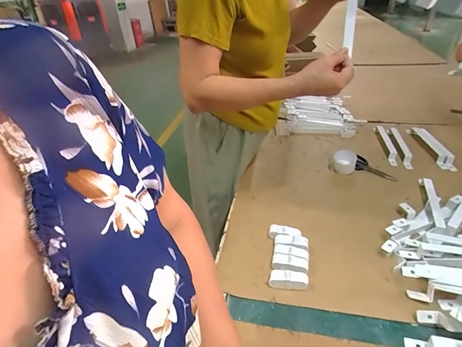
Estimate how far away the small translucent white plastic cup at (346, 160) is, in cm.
89.3
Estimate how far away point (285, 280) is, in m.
0.56
